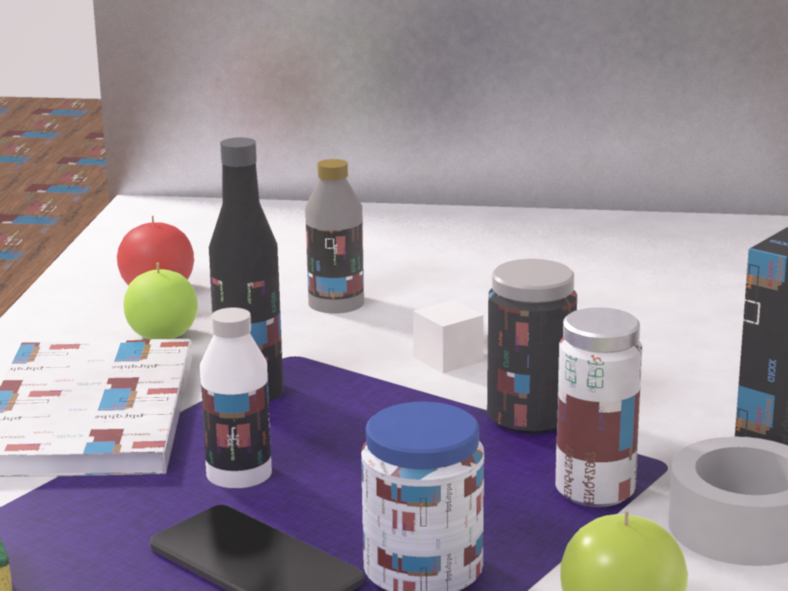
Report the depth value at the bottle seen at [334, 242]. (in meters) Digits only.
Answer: 1.57
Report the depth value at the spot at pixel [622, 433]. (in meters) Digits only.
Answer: 1.20
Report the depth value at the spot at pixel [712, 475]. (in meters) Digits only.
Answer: 1.22
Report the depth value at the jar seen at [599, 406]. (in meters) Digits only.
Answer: 1.19
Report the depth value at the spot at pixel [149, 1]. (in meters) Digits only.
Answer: 1.87
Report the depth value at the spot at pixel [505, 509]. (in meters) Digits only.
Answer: 1.22
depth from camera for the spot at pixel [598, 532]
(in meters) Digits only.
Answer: 1.04
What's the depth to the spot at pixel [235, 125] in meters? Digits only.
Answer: 1.91
